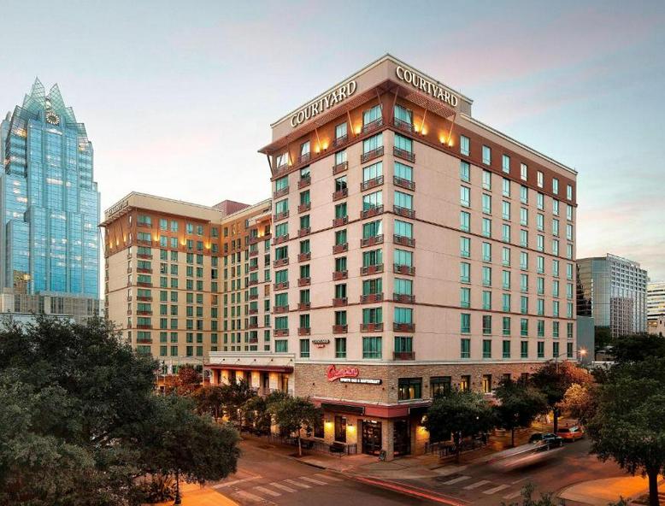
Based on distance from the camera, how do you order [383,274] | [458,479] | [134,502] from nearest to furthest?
[134,502] < [458,479] < [383,274]

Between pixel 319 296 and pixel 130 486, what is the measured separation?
131ft

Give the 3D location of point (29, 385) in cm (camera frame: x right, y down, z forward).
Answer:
(-1266, 555, 2177)

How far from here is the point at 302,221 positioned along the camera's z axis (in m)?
66.4

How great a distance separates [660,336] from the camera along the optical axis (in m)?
73.1

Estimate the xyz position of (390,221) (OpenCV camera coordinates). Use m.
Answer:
(6.08, -3.29, 54.88)

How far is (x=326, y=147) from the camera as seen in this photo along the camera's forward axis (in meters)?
63.4

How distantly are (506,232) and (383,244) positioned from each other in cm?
2392

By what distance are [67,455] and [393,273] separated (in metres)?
38.5

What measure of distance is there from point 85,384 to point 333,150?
42.8 m

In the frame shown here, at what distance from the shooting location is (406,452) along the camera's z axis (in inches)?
2125

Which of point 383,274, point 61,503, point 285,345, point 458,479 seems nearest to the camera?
point 61,503

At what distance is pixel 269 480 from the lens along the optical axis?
44.7 metres

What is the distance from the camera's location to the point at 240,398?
2667 inches

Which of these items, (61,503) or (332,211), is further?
(332,211)

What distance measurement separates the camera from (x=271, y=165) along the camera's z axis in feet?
237

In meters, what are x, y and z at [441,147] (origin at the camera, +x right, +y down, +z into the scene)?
(12.83, -12.43, 61.31)

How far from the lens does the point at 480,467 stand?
48.0 m

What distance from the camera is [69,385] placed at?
25406mm

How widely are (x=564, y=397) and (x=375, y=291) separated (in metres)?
25.4

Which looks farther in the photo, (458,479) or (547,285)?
(547,285)

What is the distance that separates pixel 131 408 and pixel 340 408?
109ft
